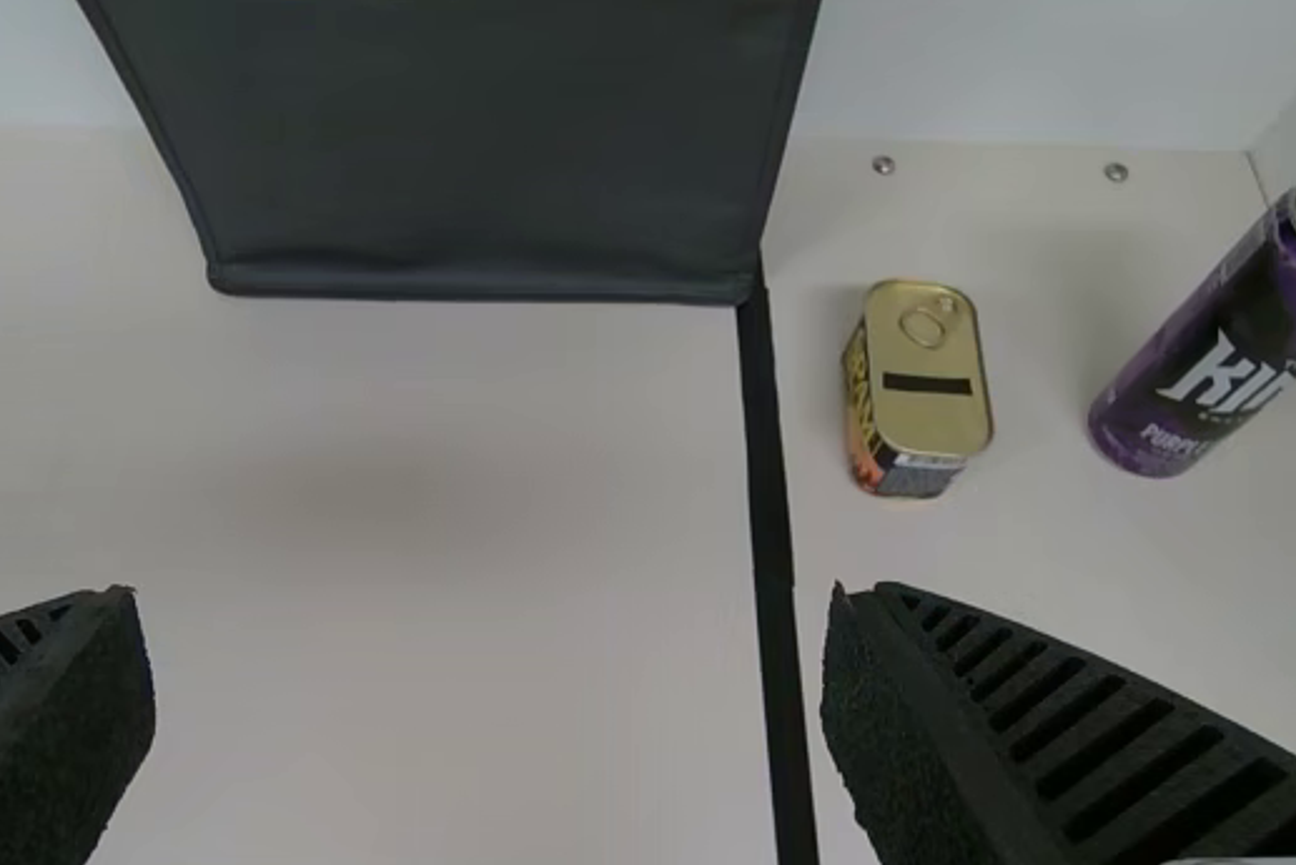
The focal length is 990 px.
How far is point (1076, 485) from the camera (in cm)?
50.2
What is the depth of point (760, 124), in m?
0.442
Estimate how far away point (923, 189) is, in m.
0.587
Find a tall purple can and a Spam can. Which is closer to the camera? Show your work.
Tall purple can: pixel (1277, 307), depth: about 39.0 cm
Spam can: pixel (916, 369), depth: about 47.3 cm
Comparison: 39.0 < 47.3
Answer: tall purple can
